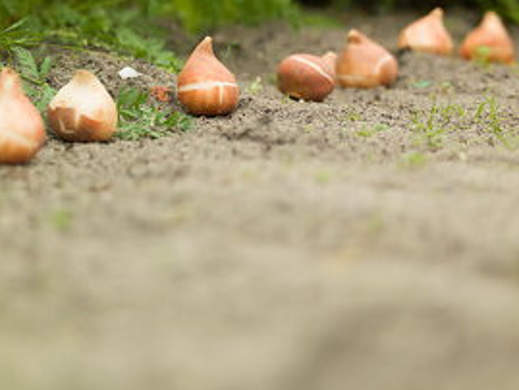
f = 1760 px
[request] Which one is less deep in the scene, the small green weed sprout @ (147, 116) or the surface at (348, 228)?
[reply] surface at (348, 228)
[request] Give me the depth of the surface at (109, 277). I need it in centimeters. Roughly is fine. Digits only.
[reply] 71
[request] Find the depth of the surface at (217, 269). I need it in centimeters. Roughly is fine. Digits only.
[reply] 70
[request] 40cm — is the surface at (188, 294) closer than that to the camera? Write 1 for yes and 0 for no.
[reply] 0
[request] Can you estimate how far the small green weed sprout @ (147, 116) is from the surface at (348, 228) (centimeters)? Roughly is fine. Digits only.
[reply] 23
